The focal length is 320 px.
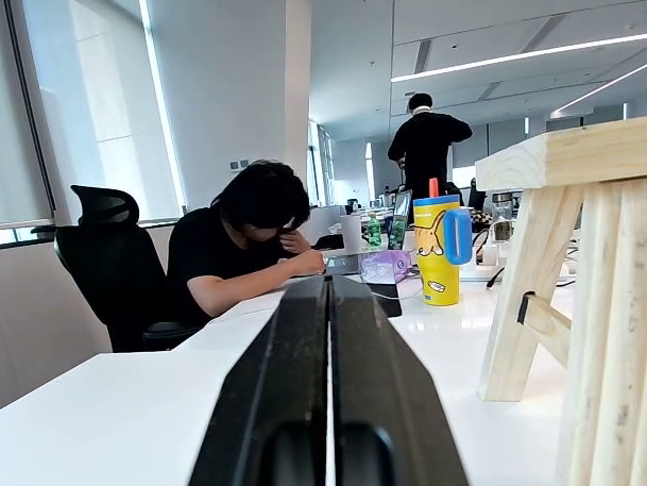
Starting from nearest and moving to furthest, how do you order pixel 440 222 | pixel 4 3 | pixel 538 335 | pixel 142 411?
pixel 538 335 < pixel 142 411 < pixel 440 222 < pixel 4 3

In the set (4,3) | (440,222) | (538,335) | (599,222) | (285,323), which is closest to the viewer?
(285,323)

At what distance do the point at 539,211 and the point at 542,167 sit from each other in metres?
0.117

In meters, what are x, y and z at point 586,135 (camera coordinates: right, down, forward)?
(0.117, -0.048, 0.146)

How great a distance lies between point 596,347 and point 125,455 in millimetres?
388

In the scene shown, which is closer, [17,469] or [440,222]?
[17,469]

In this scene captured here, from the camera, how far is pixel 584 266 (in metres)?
0.168

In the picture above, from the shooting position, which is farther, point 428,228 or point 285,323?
point 428,228

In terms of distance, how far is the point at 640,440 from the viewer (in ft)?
0.475

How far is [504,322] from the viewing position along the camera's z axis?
0.284m

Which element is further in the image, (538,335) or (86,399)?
(86,399)

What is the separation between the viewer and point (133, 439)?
0.322m

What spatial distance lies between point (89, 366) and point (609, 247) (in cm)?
67.5

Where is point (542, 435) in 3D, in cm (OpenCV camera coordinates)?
(18.3, 16.1, 25.9)

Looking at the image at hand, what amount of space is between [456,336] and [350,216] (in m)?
0.868

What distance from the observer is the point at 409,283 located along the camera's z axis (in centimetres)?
79.4

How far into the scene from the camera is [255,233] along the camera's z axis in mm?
984

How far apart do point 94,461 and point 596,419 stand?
0.403m

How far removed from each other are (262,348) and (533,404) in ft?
1.126

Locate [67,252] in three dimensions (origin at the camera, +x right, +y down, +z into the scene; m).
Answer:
(-0.775, 0.030, 0.979)

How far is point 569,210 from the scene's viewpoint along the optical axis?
0.811 feet

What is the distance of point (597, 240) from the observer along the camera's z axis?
16.0 centimetres

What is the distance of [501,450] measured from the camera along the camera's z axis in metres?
0.251
